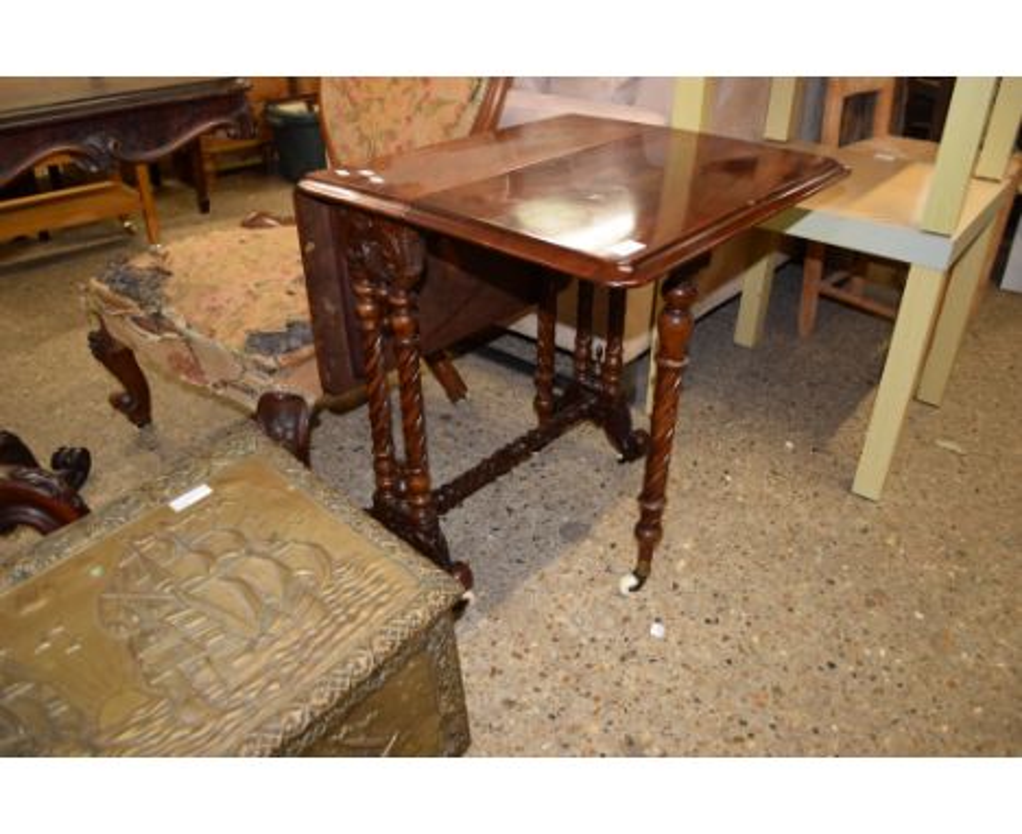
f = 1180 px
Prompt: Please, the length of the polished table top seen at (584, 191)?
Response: 88.4 cm

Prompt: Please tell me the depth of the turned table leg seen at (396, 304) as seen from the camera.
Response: 196.8 cm

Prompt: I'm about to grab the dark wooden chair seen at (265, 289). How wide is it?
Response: 56.6 cm

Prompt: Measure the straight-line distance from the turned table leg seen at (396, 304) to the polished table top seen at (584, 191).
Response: 36.3 cm

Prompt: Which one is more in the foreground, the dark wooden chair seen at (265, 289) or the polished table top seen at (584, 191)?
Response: the polished table top

